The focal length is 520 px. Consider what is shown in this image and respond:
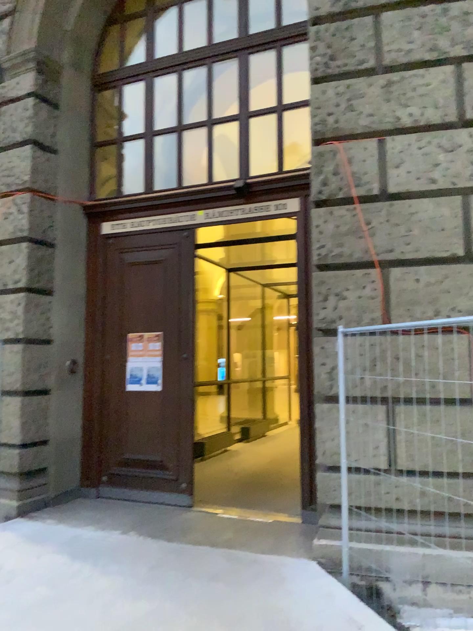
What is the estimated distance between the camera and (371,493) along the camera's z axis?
3.70m

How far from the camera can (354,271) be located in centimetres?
398

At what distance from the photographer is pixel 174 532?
14.4 ft

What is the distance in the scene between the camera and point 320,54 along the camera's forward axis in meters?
4.23

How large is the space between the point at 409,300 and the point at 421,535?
5.33 feet

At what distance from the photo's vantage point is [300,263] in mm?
4074

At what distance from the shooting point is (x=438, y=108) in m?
3.95

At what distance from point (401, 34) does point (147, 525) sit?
14.9ft

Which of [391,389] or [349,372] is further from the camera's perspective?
[349,372]

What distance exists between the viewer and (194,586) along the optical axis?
3379 mm

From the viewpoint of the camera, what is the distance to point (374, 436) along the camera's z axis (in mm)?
3707

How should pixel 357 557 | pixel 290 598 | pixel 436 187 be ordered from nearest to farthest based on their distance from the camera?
pixel 290 598 < pixel 357 557 < pixel 436 187

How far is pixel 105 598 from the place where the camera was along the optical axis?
3211mm

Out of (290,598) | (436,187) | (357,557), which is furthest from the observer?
(436,187)

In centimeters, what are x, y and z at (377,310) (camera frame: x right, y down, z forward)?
(105, 1, 391)

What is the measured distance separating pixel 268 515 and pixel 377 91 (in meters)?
3.70

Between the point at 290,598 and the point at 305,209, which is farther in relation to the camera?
the point at 305,209

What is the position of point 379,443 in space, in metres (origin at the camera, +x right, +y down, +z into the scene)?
(1.01, 0.95, 3.69)

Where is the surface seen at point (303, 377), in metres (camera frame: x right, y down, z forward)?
(0.51, 0.52, 3.99)

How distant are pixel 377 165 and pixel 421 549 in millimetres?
2709

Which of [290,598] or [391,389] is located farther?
[391,389]

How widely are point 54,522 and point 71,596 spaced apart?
59.7 inches

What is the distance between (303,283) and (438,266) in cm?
99
